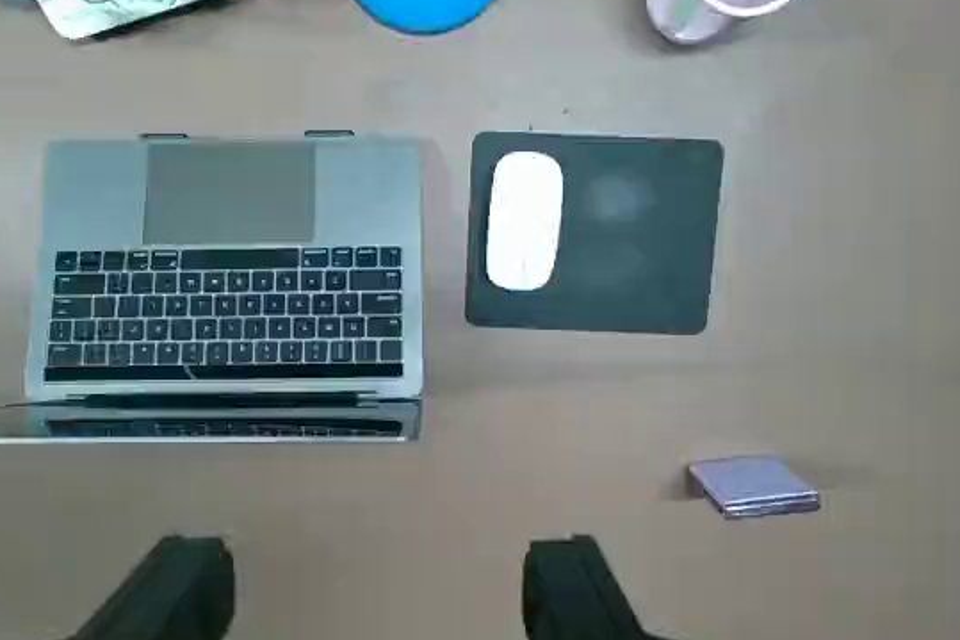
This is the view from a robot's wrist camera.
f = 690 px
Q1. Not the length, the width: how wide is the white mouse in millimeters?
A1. approx. 59 mm

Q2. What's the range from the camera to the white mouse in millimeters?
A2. approx. 559 mm

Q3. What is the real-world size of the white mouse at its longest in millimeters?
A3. approx. 110 mm

